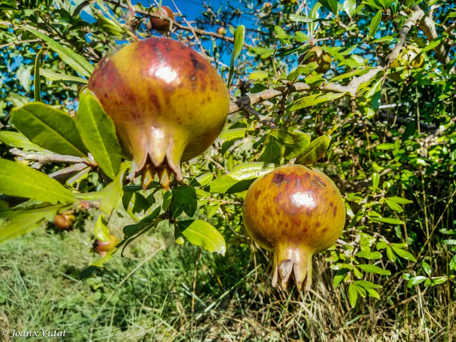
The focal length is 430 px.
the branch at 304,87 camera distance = 0.457 m
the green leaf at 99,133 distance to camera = 0.253 m
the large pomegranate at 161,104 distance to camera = 0.258 m
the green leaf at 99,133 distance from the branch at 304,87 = 0.265 m
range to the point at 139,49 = 0.269 m
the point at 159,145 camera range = 0.263 m
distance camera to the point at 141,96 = 0.256 m
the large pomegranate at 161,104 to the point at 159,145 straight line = 0.025 m
